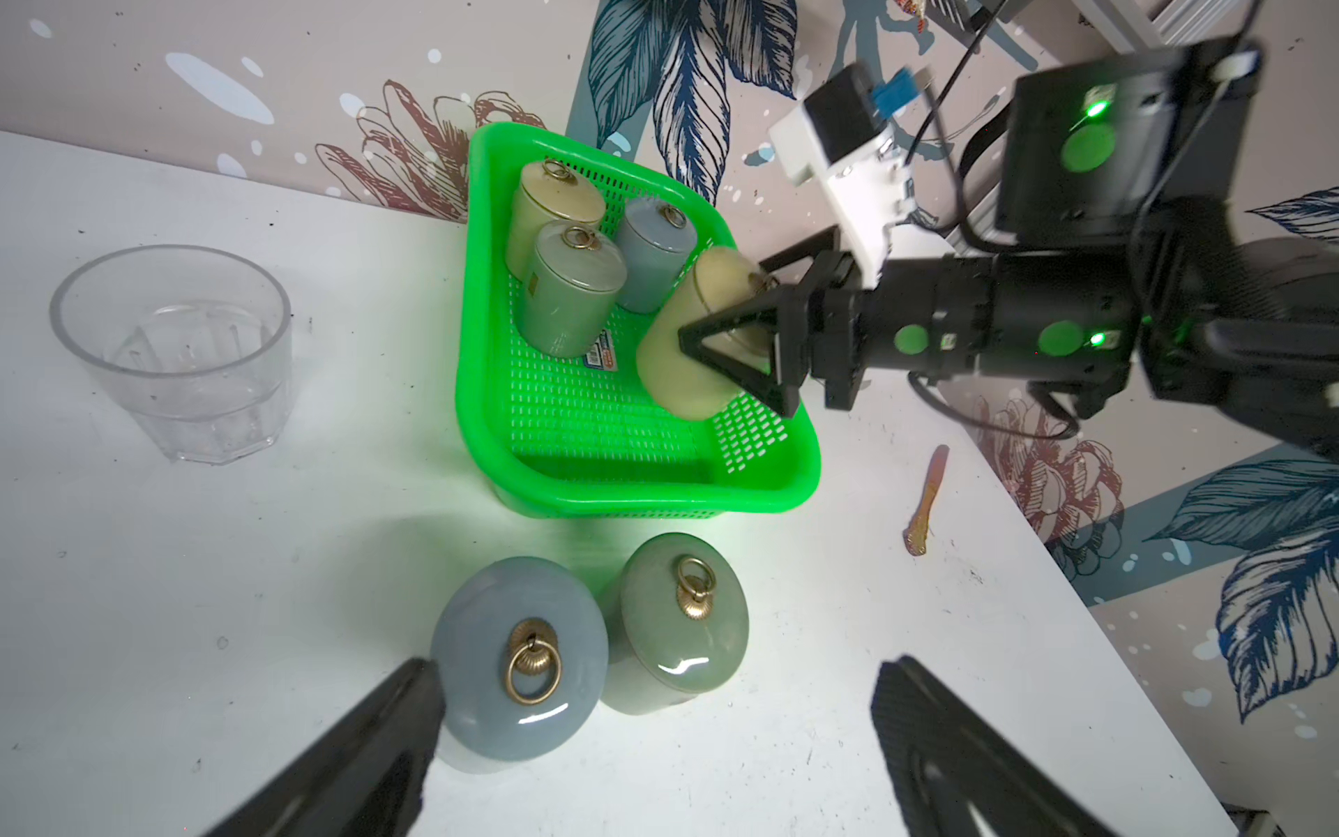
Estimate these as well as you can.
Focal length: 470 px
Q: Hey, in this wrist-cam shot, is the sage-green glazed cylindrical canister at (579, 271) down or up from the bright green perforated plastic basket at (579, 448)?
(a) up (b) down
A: a
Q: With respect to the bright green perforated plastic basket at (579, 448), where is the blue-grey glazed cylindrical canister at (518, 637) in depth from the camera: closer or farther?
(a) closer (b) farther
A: a
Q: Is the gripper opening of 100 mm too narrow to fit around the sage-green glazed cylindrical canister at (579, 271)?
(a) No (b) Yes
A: a
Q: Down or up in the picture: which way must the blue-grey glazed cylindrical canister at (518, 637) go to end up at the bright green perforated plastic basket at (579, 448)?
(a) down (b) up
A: b
